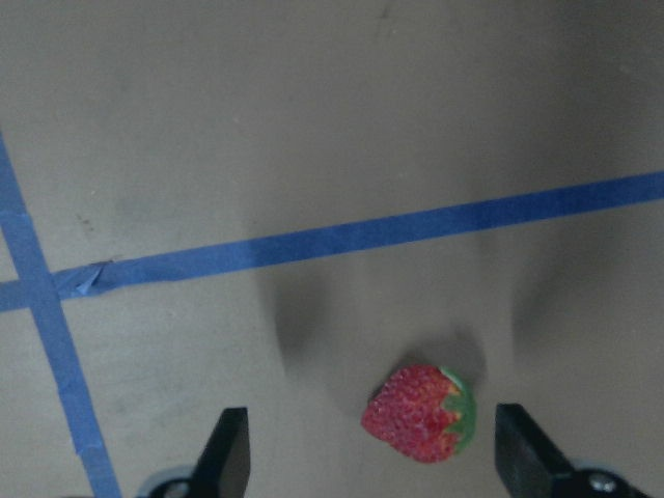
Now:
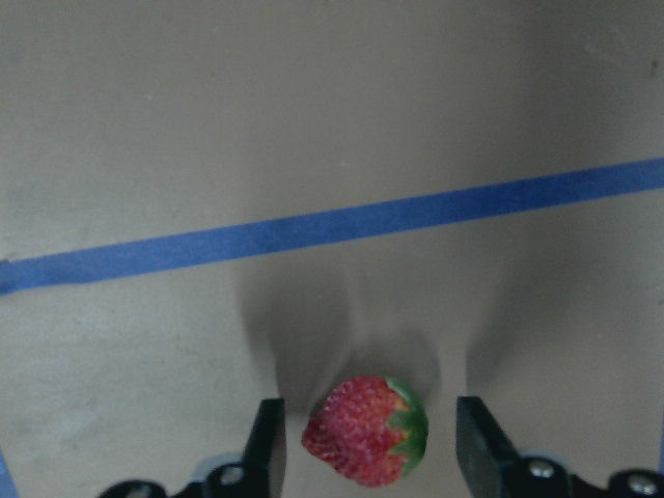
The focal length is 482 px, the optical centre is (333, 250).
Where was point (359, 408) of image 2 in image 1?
[416, 392]
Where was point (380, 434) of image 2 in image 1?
[435, 415]
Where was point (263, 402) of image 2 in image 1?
[327, 385]
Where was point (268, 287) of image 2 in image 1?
[333, 285]
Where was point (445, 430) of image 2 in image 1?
[489, 415]
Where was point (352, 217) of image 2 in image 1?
[408, 222]
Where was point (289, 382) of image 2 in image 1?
[350, 369]
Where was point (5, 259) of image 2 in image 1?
[111, 260]
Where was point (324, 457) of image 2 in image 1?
[383, 436]
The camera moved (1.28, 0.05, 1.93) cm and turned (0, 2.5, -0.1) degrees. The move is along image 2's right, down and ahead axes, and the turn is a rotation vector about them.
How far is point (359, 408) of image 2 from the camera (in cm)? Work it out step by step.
Same point in image 1: (416, 392)
Lens distortion: small
Without the rotation = (416, 392) rotated by (0, -2.5, 0.1) degrees = (394, 391)
Shift in x = 394 - 359 = 35 px
Pixels from centre = 394 - 333 = 61 px
Depth = (focal length · move right - pixels from centre · move ahead) / shift = (482 · 1.28 - 61 · 1.93) / 35 = (616.96 - 117.73) / 35 = 499.23 / 35 = 14.3 cm
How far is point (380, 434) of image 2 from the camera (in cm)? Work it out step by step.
Same point in image 1: (435, 415)
Lens distortion: small
Without the rotation = (435, 415) rotated by (0, -2.5, 0.1) degrees = (413, 414)
Shift in x = 413 - 380 = 33 px
Pixels from centre = 413 - 333 = 80 px
Depth = (focal length · move right - pixels from centre · move ahead) / shift = (482 · 1.28 - 80 · 1.93) / 33 = (616.96 - 154.4) / 33 = 462.56 / 33 = 14.0 cm
